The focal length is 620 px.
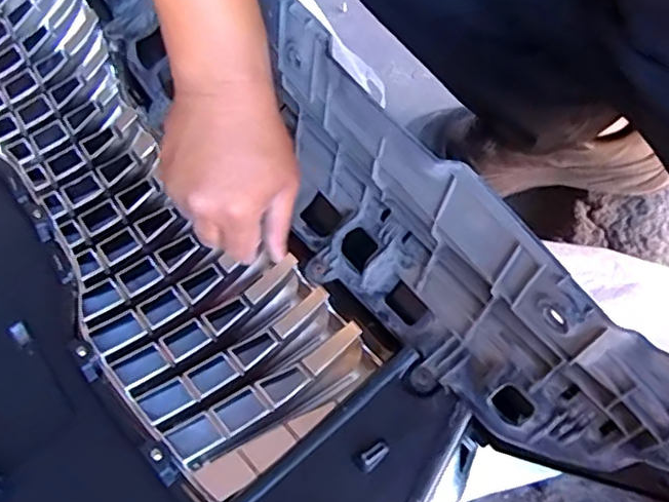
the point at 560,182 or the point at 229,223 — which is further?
the point at 560,182

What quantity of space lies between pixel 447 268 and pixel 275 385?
0.610 feet

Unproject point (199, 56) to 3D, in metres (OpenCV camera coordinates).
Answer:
(-0.083, -0.119, 0.370)

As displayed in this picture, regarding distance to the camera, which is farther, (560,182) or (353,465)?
(560,182)

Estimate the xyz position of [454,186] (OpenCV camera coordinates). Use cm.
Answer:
(6.5, -3.5, 33.4)

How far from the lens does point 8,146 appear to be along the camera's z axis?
24.69 inches

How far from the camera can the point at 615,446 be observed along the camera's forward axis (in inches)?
13.15

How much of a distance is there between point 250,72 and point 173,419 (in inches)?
10.86

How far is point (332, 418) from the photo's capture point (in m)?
0.434

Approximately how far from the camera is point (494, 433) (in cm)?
40.6

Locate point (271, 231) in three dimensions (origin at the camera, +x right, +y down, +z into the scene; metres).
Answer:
(-0.044, -0.014, 0.432)

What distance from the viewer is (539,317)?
12.58 inches

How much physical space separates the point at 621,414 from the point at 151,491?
0.368m

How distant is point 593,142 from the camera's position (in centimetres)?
54.6

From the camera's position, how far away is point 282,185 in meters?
0.408

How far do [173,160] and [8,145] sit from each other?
33.9 cm

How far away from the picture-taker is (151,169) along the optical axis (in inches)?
23.99

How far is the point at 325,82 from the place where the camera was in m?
0.387

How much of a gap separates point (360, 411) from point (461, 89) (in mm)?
293

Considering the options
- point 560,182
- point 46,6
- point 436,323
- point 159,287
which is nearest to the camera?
point 436,323

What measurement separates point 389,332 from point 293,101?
19.1 cm

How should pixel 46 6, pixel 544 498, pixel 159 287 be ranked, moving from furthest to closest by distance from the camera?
pixel 46 6, pixel 159 287, pixel 544 498

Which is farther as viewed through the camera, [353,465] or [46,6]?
[46,6]
